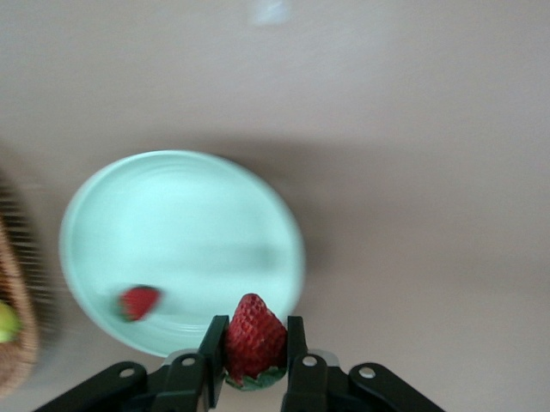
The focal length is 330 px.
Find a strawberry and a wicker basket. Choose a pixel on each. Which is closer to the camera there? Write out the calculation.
Strawberry: at (254, 336), depth ≈ 13.7 cm
Wicker basket: at (21, 350), depth ≈ 31.1 cm
Comparison: 13.7 < 31.1
Closer: strawberry
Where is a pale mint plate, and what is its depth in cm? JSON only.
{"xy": [186, 231], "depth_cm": 29.3}
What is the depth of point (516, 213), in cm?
29.1
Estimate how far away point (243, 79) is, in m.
0.257
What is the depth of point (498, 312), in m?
0.324
